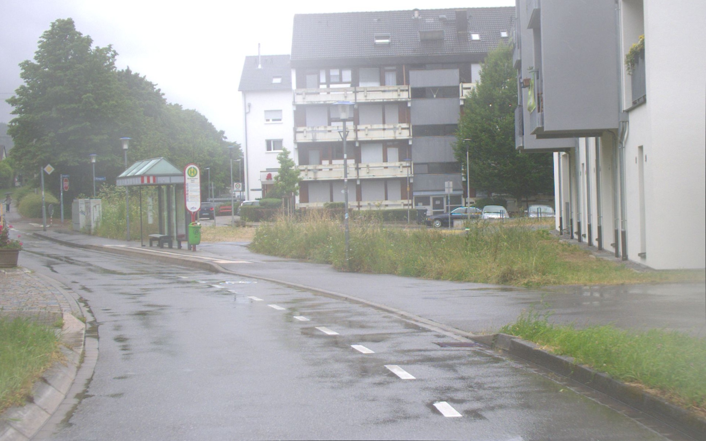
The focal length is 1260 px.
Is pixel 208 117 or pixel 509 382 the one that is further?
pixel 208 117

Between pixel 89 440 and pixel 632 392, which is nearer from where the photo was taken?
pixel 89 440

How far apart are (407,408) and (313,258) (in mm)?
27065

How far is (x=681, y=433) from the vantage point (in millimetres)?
8398

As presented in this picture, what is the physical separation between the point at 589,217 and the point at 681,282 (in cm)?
1963

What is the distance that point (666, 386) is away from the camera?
29.8 ft

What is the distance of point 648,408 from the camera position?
9.03m

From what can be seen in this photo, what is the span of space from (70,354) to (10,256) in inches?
792

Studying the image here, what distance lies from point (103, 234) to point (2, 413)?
51.8m

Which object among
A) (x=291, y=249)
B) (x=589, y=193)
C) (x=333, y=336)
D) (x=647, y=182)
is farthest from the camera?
(x=589, y=193)

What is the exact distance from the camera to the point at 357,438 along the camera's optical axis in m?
8.26

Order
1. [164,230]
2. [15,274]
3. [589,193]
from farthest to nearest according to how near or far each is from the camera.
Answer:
[164,230] → [589,193] → [15,274]

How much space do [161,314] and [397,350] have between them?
29.8 meters

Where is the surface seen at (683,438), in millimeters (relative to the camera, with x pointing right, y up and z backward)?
(2186, -1451, -8276)

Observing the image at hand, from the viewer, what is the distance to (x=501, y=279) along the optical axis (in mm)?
24313

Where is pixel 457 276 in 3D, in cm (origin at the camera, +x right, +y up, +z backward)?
(223, -125, -2629)

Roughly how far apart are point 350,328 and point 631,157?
52.0 ft

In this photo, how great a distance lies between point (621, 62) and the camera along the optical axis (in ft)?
100

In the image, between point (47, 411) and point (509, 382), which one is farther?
point (509, 382)

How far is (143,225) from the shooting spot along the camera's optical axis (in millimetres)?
52230

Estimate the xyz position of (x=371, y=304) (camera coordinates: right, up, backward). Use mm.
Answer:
(321, -1367, -19710)

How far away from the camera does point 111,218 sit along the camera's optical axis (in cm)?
5907

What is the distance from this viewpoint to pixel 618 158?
3387cm
